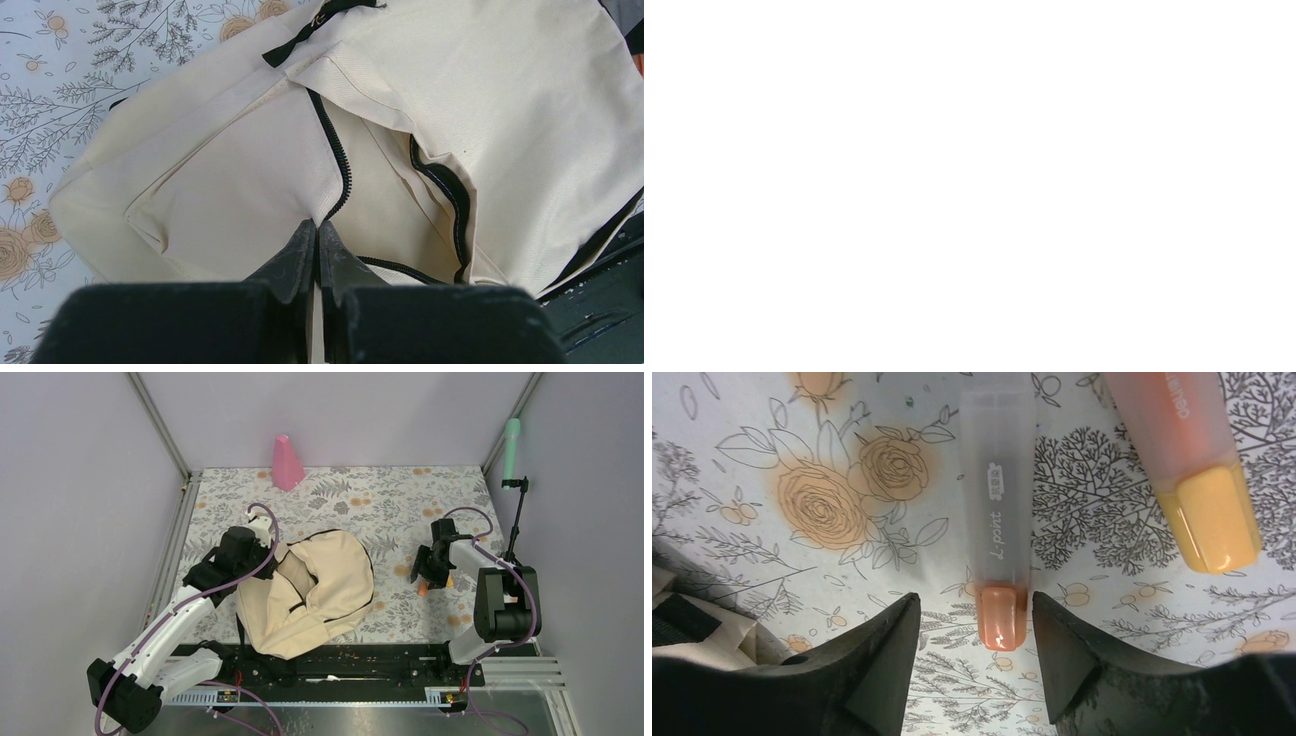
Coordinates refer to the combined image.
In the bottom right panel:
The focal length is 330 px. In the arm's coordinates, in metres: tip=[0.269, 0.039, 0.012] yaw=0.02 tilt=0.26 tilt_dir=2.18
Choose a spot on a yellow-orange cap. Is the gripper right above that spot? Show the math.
Yellow-orange cap: at (1202, 485)
Spot straight below the gripper: (976, 597)
Gap right in the image ≈ 0.069 m
Gap up in the image ≈ 0.064 m
Image right, in the arm's axes = (cos(yaw), sin(yaw)) = (cos(0.02), sin(0.02)) = (1.000, 0.020)
Image up, in the arm's axes = (-sin(yaw), cos(yaw)) = (-0.020, 1.000)
Move = gap right × image right + gap up × image up = 0.069 × (1.000, 0.020) + 0.064 × (-0.020, 1.000) = (0.068, 0.065) m
New position = tip + move = (0.269, 0.039) + (0.068, 0.065) = (0.337, 0.104) m
Distance to move = √(0.068² + 0.065²) = 0.094 m
Lined up (within 0.02 m)? 0.094 ≥ 0.02, so no
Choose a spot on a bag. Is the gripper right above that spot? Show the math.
Bag: at (698, 638)
Spot straight below the gripper: (976, 597)
Gap right in the image ≈ -0.141 m
Gap up in the image ≈ -0.026 m
Image right, in the arm's axes = (cos(yaw), sin(yaw)) = (cos(0.02), sin(0.02)) = (1.000, 0.020)
Image up, in the arm's axes = (-sin(yaw), cos(yaw)) = (-0.020, 1.000)
Move = gap right × image right + gap up × image up = -0.141 × (1.000, 0.020) + (-0.026) × (-0.020, 1.000) = (-0.140, -0.029) m
New position = tip + move = (0.269, 0.039) + (-0.140, -0.029) = (0.129, 0.010) m
Distance to move = √((-0.140)² + (-0.029)²) = 0.143 m
Lined up (within 0.02 m)? 0.143 ≥ 0.02, so no
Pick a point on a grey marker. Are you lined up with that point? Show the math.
Grey marker: at (997, 523)
Spot straight below the gripper: (976, 597)
Gap right in the image ≈ 0.009 m
Gap up in the image ≈ 0.043 m
Image right, in the arm's axes = (cos(yaw), sin(yaw)) = (cos(0.02), sin(0.02)) = (1.000, 0.020)
Image up, in the arm's axes = (-sin(yaw), cos(yaw)) = (-0.020, 1.000)
Move = gap right × image right + gap up × image up = 0.009 × (1.000, 0.020) + 0.043 × (-0.020, 1.000) = (0.008, 0.043) m
New position = tip + move = (0.269, 0.039) + (0.008, 0.043) = (0.277, 0.082) m
Distance to move = √(0.008² + 0.043²) = 0.044 m
Lined up (within 0.02 m)? 0.044 ≥ 0.02, so no
